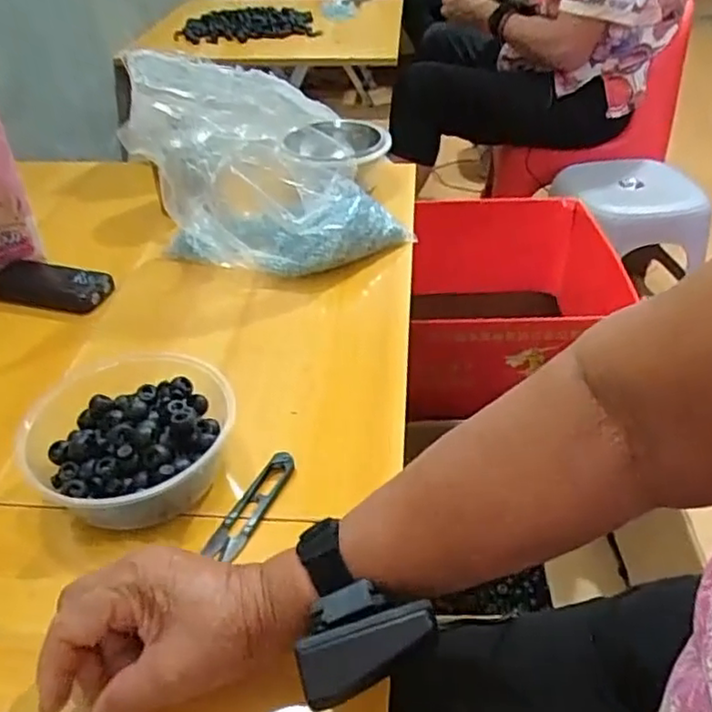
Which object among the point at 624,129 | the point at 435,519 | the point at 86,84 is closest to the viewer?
the point at 435,519

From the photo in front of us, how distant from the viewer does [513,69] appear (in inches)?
55.53

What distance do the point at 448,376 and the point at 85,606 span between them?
0.656m

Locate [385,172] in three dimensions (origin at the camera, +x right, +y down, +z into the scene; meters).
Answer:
(0.039, -0.241, 0.859)

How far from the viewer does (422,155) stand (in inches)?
60.71

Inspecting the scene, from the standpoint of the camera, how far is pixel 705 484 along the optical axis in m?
0.294

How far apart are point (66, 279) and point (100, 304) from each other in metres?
0.047

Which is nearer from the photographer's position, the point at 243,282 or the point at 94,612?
the point at 94,612

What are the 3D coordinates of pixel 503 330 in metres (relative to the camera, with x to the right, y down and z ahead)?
(0.195, -0.034, 0.861)

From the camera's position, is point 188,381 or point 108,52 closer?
point 188,381

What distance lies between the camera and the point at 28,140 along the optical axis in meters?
1.264

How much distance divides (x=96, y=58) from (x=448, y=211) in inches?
30.46

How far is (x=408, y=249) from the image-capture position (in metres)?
0.716

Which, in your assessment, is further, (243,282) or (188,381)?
(243,282)

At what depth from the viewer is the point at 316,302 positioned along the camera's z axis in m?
0.670

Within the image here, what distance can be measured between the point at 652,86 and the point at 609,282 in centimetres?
48.1

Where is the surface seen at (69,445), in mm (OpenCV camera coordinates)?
(-199, 62, 454)

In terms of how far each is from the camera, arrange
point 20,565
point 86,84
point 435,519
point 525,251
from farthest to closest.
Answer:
point 86,84, point 525,251, point 20,565, point 435,519

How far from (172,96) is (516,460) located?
0.696 m

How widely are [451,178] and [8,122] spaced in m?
1.194

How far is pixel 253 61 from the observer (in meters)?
1.339

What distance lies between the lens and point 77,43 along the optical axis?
126.1 cm

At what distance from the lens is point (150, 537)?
43.6 centimetres
